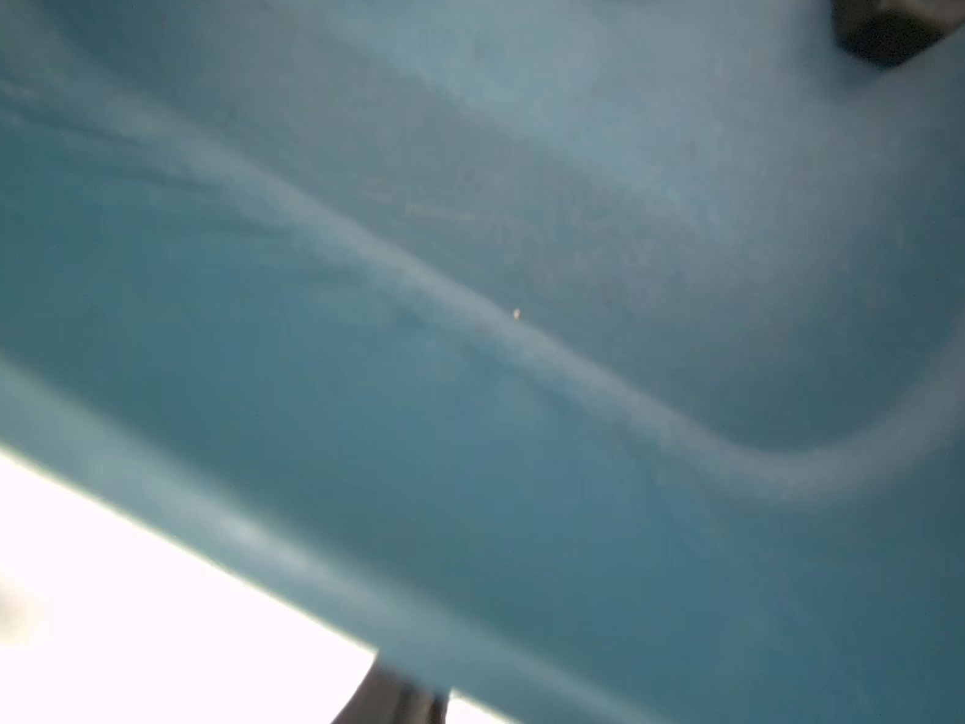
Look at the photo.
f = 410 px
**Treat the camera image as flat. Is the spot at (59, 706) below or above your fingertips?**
Below.

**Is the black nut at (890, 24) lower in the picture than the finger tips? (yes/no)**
No.

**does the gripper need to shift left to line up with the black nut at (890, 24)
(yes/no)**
No.

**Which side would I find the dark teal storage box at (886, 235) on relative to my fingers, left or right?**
Right.

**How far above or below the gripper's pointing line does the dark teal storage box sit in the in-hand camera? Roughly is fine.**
Up: 7 centimeters.

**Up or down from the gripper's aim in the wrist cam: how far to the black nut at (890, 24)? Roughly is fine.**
Up: 10 centimeters.

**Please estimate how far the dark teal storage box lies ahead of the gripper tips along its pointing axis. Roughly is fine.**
Roughly 2 centimeters.

